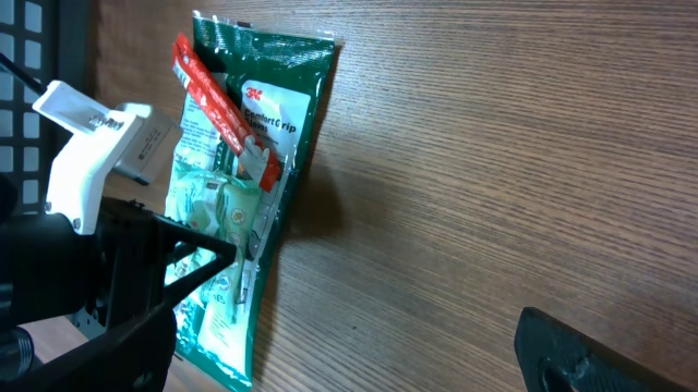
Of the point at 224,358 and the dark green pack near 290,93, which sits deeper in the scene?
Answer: the point at 224,358
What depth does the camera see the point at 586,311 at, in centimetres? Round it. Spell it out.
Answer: eighteen centimetres
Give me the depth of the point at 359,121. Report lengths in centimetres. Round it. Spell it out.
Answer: twenty-four centimetres
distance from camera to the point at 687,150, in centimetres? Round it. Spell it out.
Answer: sixteen centimetres
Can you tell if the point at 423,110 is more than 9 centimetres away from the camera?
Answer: yes
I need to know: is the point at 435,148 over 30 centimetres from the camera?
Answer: no
